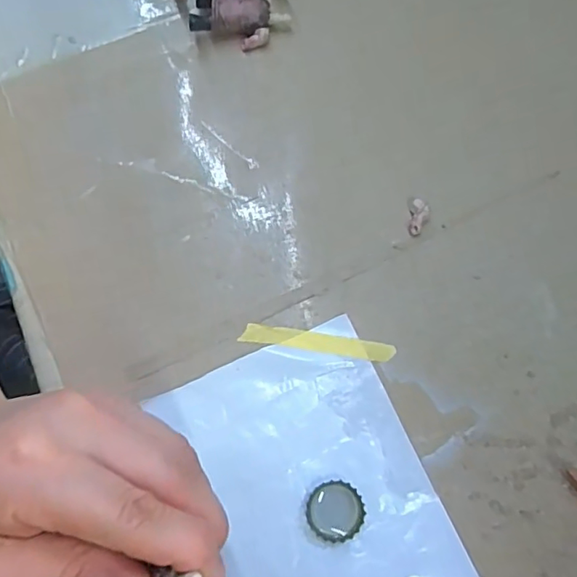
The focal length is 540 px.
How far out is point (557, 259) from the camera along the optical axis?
1.013ft

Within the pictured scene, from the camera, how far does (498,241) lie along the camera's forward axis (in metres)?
0.310

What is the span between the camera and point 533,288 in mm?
305

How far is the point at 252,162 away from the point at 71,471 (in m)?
0.205

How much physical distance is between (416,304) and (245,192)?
11.7cm

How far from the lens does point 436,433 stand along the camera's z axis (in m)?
0.286

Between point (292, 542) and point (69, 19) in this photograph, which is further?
point (69, 19)

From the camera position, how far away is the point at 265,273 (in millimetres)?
305

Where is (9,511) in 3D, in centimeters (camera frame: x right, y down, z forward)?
(-8.6, 6.9, 17.0)

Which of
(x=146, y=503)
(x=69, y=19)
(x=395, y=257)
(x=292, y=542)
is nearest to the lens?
(x=146, y=503)

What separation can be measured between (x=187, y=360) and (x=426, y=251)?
0.146 metres

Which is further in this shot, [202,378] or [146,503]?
[202,378]

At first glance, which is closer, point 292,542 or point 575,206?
point 292,542

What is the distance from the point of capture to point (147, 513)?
17.7 centimetres

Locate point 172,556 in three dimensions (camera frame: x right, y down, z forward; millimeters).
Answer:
(-37, 86, 176)

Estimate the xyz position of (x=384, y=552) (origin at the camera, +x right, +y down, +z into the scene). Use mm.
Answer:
(48, 132, 273)

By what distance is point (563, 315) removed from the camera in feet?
0.985

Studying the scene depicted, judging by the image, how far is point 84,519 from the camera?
0.171 meters

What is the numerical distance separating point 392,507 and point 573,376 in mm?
121

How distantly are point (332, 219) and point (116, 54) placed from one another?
171 millimetres

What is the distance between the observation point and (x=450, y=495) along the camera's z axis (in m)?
0.278

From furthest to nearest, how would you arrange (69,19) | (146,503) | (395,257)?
(69,19) > (395,257) > (146,503)

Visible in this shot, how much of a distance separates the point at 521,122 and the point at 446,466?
204 millimetres
